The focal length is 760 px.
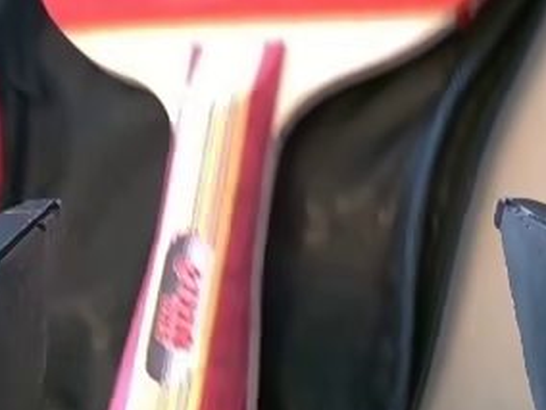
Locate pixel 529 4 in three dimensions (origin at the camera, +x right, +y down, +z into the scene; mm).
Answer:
(62, -49, 186)

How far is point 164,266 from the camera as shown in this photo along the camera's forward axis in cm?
17.3

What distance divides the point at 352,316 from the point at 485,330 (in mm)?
29

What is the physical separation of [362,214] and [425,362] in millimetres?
37

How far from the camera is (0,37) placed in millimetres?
222

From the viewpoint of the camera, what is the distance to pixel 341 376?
168 mm

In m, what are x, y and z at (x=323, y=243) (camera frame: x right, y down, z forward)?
(0.012, 0.009, 0.180)

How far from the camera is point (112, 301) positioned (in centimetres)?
19.0

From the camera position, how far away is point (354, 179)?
0.602 feet

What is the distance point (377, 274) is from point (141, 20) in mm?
99

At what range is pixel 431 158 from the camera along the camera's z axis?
0.178m

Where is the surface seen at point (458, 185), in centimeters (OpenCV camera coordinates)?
(4.2, -0.4, 17.6)

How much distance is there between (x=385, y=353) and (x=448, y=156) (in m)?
0.047

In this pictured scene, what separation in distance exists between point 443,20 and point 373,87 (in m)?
0.023

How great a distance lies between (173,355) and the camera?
16.5 centimetres

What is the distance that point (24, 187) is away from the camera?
20.9 centimetres

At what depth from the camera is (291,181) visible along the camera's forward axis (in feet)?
0.617
